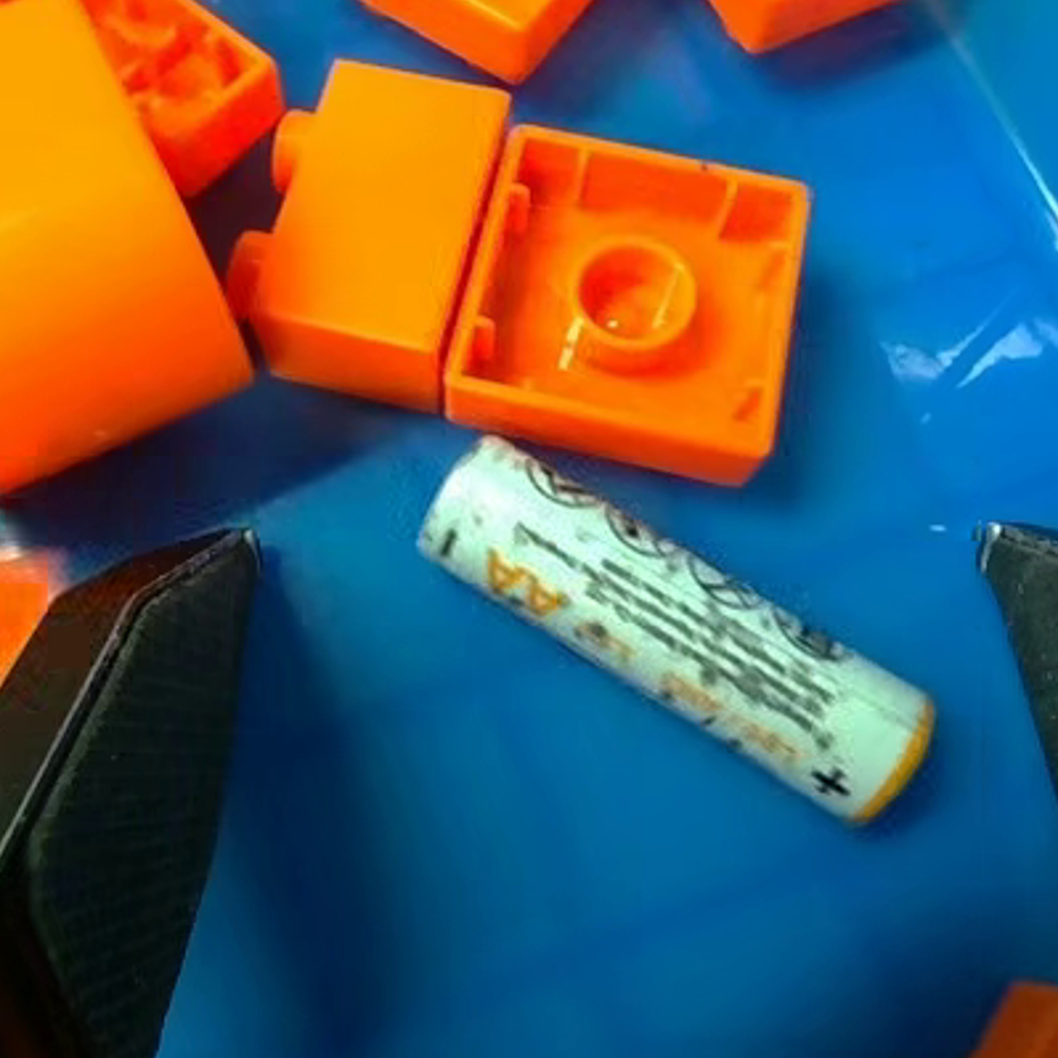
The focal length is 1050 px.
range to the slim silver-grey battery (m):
0.09
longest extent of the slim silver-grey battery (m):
0.05
